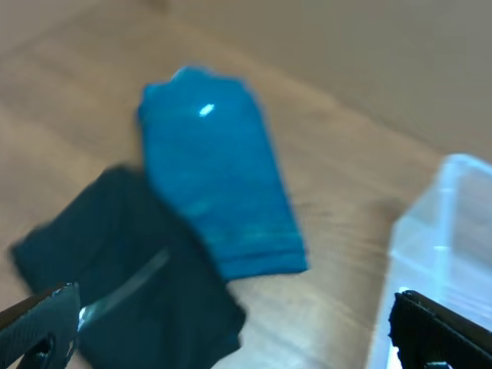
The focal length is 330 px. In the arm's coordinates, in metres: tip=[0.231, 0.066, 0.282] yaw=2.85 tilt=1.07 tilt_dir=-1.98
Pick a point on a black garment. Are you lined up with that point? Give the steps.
Black garment: pixel (169, 328)
Where the gripper would land if lowered vertically: below the picture
Error right in the picture ≈ -0.010 m
Error up in the picture ≈ 0.038 m
Picture right, in the arm's axes = (cos(yaw), sin(yaw)) = (cos(2.85), sin(2.85)) = (-0.958, 0.287)
Picture up, in the arm's axes = (-sin(yaw), cos(yaw)) = (-0.287, -0.958)
Move = error right × picture right + error up × picture up = -0.010 × (-0.958, 0.287) + 0.038 × (-0.287, -0.958) = (-0.001, -0.039) m
New position = tip + move = (0.231, 0.066) + (-0.001, -0.039) = (0.230, 0.027) m
Distance to move = √((-0.001)² + (-0.039)²) = 0.039 m
Lined up (within 0.02 m)? 0.039 ≥ 0.02, so no
